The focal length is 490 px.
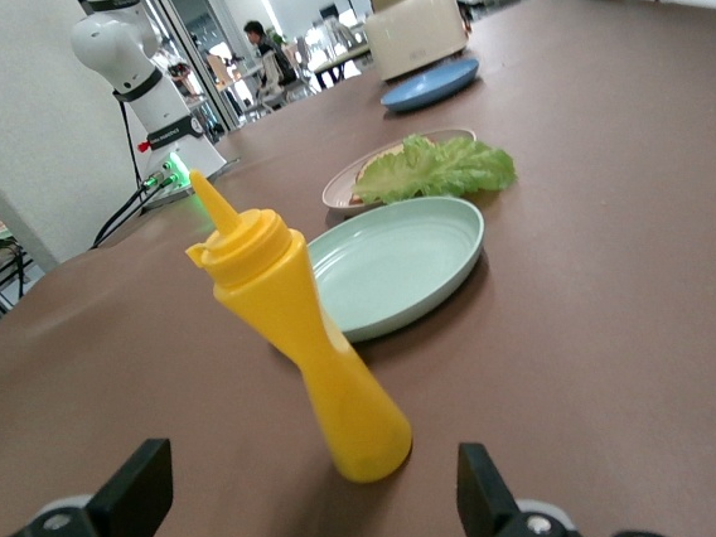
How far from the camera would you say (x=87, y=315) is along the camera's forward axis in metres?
0.679

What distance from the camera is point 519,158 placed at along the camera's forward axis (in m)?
0.534

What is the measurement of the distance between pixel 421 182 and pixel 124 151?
1260mm

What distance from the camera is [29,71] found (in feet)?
3.969

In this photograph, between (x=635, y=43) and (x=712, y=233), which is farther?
(x=635, y=43)

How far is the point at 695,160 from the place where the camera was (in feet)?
1.273

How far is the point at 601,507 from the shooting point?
0.198 m

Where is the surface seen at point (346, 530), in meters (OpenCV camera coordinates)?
(-0.006, 0.128, 0.236)

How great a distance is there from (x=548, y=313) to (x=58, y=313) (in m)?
0.734

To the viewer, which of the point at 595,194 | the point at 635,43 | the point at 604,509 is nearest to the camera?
the point at 604,509

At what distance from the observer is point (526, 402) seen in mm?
257

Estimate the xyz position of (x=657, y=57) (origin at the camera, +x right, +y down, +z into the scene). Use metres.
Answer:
(0.379, -0.268, 0.622)

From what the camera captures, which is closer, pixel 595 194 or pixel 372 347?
pixel 372 347

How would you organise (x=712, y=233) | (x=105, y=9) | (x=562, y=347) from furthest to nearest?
(x=105, y=9), (x=712, y=233), (x=562, y=347)

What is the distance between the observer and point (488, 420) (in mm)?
258

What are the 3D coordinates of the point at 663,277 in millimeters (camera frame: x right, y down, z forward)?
(184, 6, 294)

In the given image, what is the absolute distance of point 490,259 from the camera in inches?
15.30

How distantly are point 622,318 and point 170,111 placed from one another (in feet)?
3.508

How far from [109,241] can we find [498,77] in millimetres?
848

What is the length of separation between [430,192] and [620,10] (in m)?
0.716

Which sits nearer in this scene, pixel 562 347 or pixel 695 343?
pixel 695 343

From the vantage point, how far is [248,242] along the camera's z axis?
196mm

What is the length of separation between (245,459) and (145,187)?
986mm
